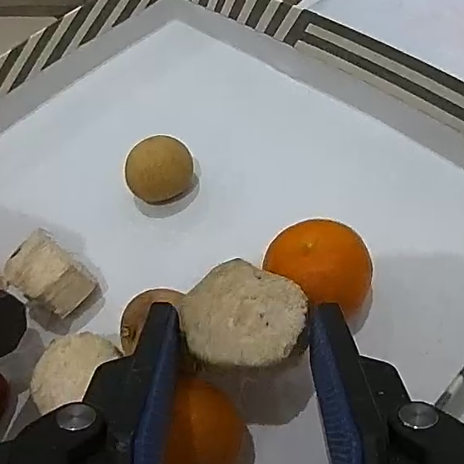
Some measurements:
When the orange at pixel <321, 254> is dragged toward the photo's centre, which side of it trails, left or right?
right

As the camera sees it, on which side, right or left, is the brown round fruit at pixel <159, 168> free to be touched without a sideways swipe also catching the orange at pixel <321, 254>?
left

